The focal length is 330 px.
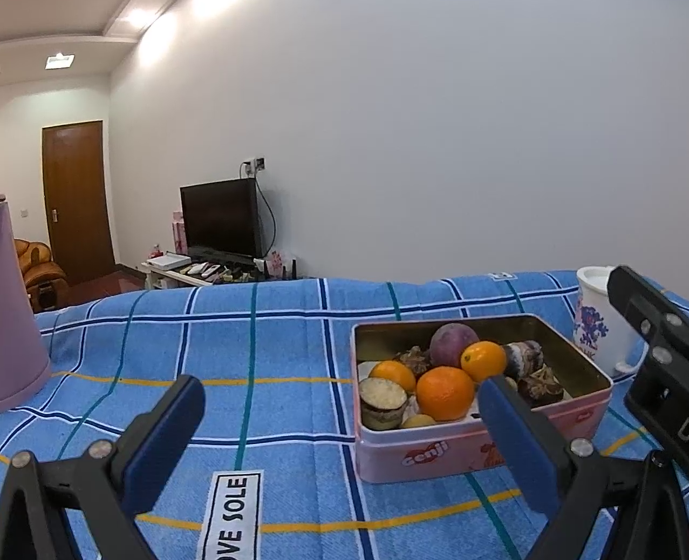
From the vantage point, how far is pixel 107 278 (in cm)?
337.5

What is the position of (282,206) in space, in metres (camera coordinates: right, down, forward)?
(-0.337, -0.402, 1.742)

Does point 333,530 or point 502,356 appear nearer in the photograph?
point 333,530

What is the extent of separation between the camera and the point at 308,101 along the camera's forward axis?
148.4 cm

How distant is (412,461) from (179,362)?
252mm

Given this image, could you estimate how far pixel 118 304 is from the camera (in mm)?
345

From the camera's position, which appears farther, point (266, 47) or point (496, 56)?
point (266, 47)

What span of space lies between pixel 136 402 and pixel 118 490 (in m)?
0.262

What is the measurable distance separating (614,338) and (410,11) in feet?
4.838

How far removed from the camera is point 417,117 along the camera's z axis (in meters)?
1.222

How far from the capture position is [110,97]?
118.02 inches

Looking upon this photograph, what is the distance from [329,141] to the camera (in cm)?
148.3

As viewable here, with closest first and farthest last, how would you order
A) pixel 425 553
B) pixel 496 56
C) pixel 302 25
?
pixel 425 553, pixel 496 56, pixel 302 25

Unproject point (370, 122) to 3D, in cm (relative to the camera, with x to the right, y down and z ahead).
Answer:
(11.6, -69.8, 134.2)

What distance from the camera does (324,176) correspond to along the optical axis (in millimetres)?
1548

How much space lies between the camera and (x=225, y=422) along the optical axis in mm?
243

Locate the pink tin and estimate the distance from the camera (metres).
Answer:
(479, 450), 0.179 metres

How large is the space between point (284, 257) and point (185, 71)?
5.899 ft
